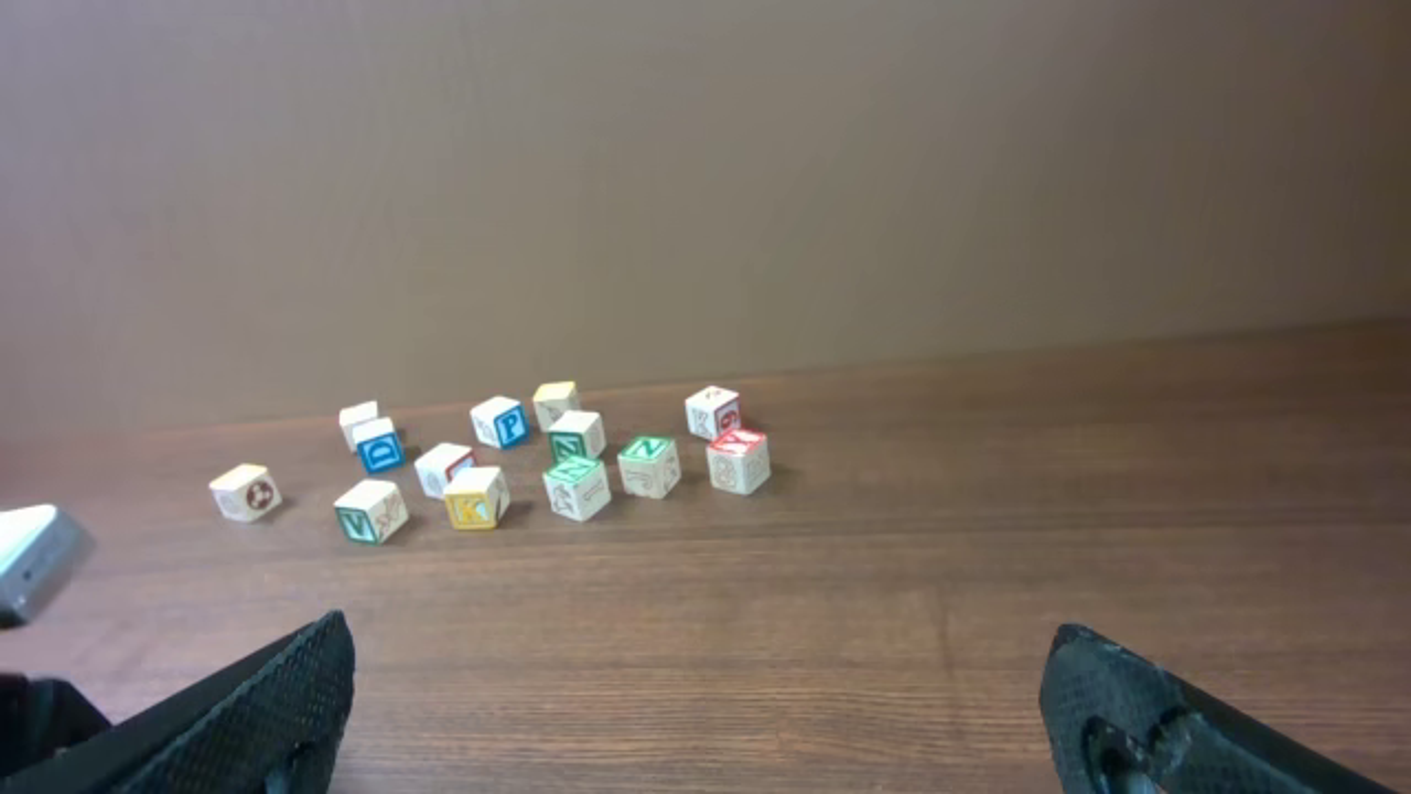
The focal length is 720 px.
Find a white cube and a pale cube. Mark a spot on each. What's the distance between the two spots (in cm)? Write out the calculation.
White cube: pixel (576, 481), depth ≈ 45.8 cm
Pale cube: pixel (369, 508), depth ≈ 46.5 cm
Difference across the image ≈ 13.8 cm
Depth difference = 46.5 - 45.8 = 0.7 cm
Straight-line distance = sqrt(difference across the image^2 + depth difference^2) = sqrt(13.8^2 + 0.7^2) = 13.8 cm
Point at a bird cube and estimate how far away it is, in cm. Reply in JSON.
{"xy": [248, 495], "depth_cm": 52.1}
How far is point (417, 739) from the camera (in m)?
0.323
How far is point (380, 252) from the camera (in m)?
0.625
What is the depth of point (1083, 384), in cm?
53.6
